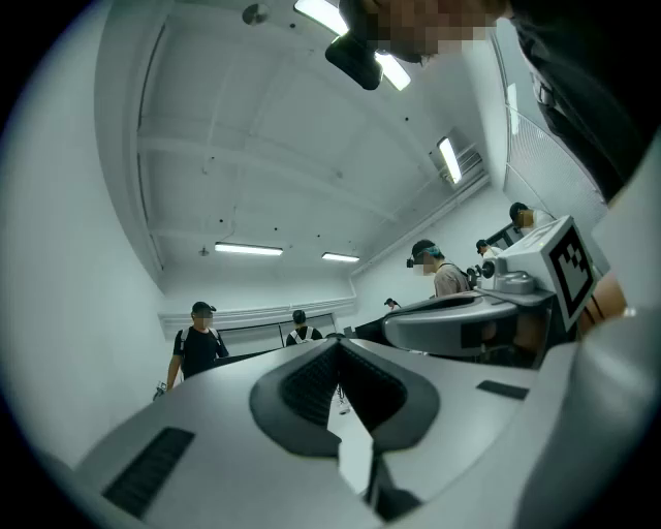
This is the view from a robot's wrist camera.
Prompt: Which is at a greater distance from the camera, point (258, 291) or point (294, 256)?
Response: Point (294, 256)

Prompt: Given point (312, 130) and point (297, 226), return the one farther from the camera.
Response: Point (297, 226)

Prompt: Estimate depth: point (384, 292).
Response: 4.22 m

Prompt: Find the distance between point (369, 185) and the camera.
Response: 2.85 m

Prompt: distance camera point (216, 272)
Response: 3.14 m

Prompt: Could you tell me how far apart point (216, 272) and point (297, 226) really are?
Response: 2.21 m

